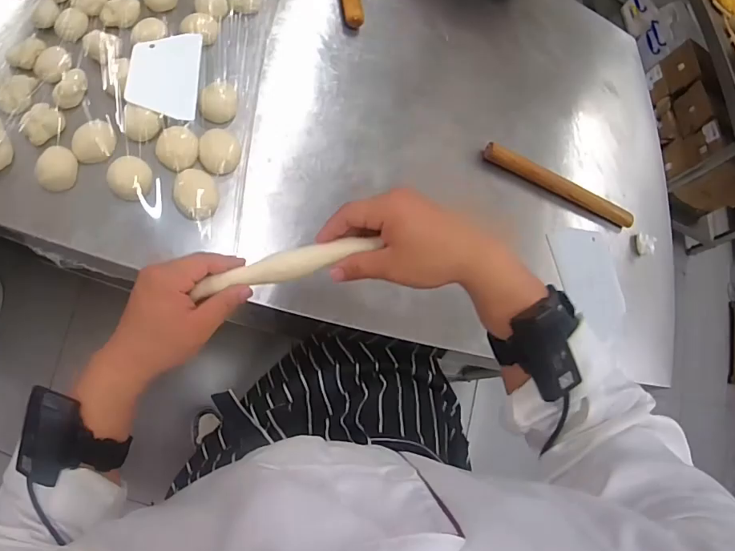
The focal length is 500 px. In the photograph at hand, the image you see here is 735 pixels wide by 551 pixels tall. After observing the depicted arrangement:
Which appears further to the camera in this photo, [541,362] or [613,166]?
[613,166]

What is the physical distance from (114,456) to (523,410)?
31.7cm

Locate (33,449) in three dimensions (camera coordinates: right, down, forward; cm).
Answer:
(-21.6, 12.9, 26.4)

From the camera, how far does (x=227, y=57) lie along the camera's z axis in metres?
0.565

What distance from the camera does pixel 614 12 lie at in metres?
2.082

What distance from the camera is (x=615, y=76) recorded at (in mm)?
923

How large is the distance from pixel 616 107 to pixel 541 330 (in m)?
0.775

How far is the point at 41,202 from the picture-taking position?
465mm

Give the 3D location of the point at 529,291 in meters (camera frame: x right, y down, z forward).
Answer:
(0.128, 0.015, 0.374)

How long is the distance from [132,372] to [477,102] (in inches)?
24.73

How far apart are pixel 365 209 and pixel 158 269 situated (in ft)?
0.539

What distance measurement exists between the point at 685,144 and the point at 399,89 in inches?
64.23

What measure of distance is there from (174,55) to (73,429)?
45.4 centimetres

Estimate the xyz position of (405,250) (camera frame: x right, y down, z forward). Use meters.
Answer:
(0.029, -0.018, 0.371)

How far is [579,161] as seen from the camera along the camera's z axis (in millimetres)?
794

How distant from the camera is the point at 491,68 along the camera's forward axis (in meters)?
0.766

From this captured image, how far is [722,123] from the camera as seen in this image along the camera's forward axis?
149.4cm

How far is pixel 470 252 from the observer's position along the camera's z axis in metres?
0.364

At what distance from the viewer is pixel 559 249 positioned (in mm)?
721
